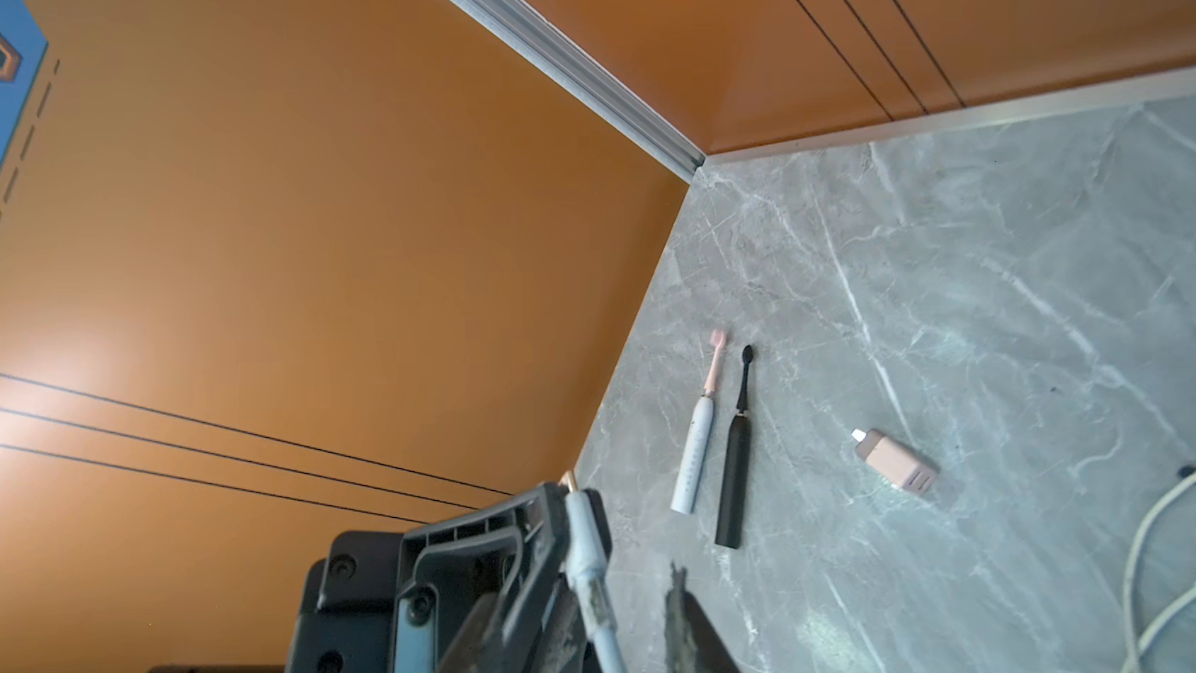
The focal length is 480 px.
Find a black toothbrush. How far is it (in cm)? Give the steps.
Pixel: (740, 429)
Opposite edges: (727, 546), (748, 345)
Apparent span = √((748 − 727)² + (546 − 345)²) = 202 px
Actual span ≈ 21.7 cm
Distance = focal length × actual span / apparent span = 480 × 21.7 / 202 = 51.6 cm
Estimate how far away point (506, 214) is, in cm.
72.5
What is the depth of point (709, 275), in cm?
69.3
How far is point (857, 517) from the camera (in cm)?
42.8
